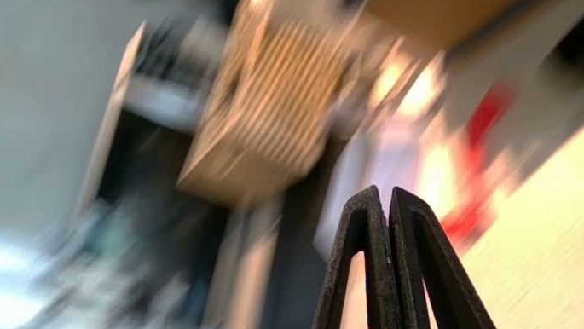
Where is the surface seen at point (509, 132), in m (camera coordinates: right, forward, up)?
(0.194, 0.485, 0.029)

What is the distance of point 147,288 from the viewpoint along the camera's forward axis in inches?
38.78

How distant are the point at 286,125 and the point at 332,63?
0.433ft

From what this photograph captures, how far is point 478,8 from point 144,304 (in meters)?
0.742

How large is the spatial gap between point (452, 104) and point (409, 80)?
93mm

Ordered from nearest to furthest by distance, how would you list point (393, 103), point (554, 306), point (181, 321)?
point (554, 306) → point (393, 103) → point (181, 321)

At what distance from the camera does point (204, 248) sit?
41.35 inches

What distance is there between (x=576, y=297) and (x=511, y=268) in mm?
68

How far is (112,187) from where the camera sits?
1014 mm

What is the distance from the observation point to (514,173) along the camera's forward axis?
45.8cm

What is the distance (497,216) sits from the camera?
458 millimetres

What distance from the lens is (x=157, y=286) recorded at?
0.995 m

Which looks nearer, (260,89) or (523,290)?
(523,290)

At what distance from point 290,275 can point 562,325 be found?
1.670 ft

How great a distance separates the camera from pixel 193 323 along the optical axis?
0.994 metres

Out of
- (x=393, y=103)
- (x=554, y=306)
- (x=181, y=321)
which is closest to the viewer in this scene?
(x=554, y=306)

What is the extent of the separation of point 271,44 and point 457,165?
37.7 cm

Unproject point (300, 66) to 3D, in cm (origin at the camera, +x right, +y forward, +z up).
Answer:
(1.2, 83.9, 14.5)

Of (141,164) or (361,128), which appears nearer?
(361,128)

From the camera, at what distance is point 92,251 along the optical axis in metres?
0.977

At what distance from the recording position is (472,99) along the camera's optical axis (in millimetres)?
555

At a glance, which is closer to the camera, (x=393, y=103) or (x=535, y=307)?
(x=535, y=307)

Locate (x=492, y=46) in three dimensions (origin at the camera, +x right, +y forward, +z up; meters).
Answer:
(0.201, 0.554, 0.119)
